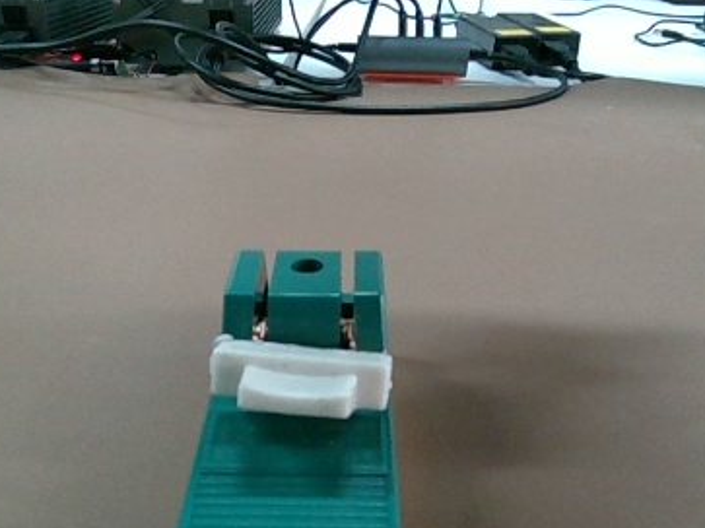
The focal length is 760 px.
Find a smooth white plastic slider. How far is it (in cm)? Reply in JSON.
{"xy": [270, 375], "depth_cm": 15.4}
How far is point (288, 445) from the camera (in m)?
0.161
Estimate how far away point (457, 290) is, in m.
0.292
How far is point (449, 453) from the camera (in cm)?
20.8
